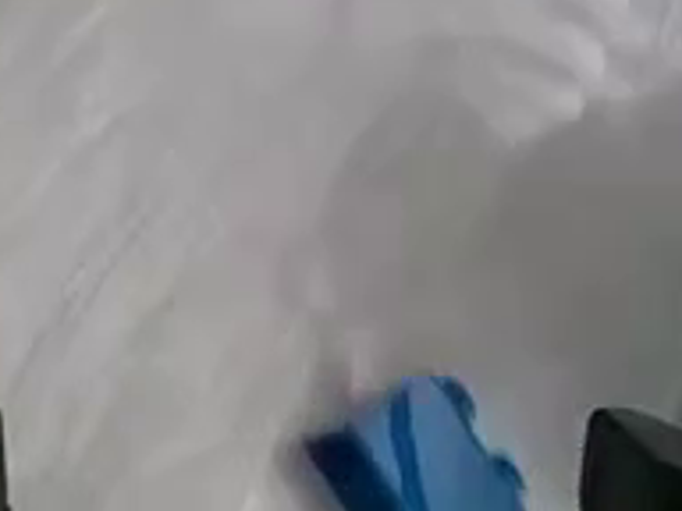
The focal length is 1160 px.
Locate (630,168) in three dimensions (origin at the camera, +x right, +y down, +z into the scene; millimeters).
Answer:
(62, -19, 266)

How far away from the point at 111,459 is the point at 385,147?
0.088 metres

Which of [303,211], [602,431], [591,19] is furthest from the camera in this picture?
[591,19]

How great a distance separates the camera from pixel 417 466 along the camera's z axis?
0.201 metres

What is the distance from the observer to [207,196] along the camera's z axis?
236 mm

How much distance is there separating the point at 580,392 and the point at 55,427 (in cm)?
10.9

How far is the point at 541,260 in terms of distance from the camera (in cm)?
25.5

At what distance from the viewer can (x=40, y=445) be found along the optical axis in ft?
0.705

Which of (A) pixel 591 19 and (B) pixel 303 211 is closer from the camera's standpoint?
(B) pixel 303 211

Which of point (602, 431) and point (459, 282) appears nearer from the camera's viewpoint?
point (602, 431)

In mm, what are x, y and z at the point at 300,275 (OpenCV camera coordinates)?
(-9, 4, 238)

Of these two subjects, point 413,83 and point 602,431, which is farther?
point 413,83

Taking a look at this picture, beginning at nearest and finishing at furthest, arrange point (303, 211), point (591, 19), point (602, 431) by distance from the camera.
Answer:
point (602, 431), point (303, 211), point (591, 19)

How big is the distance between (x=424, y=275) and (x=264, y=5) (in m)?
0.067

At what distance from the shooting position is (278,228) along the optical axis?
0.785 feet

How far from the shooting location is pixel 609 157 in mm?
266

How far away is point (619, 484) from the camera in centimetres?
10.2

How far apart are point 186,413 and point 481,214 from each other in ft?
0.253

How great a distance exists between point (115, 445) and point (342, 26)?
0.338 ft

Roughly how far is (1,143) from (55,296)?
33mm

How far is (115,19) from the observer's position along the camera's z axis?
24.0cm

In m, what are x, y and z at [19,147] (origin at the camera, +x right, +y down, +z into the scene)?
(-0.065, -0.022, 0.227)

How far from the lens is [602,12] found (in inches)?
10.79
